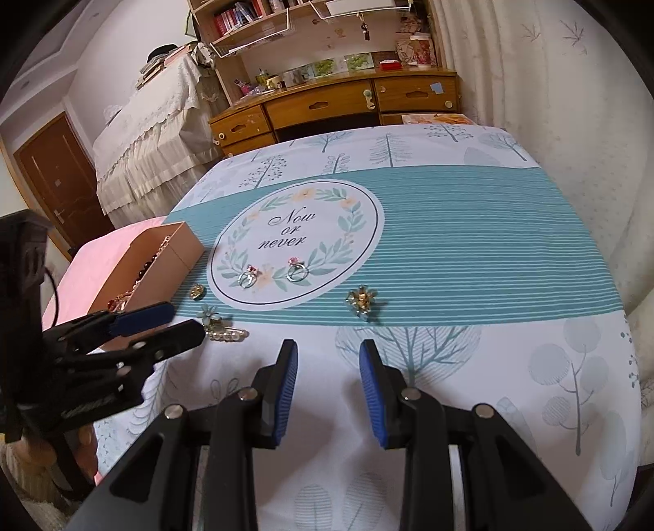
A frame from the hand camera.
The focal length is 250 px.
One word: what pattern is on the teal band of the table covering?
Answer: Stripes
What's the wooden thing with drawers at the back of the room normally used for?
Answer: It's normally used as a work surface with drawers for storage.
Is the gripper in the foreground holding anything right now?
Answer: No, nothing
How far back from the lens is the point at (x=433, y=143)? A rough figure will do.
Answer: about 32 cm
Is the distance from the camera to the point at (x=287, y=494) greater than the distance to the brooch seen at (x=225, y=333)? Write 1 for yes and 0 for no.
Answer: 0
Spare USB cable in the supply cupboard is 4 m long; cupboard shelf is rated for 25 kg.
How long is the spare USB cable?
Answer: The spare USB cable is 4 m long.
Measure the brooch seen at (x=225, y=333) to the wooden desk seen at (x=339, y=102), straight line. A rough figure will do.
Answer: about 104 cm
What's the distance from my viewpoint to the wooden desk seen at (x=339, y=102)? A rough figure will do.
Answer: about 85 cm
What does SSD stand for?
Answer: Solid-state drive
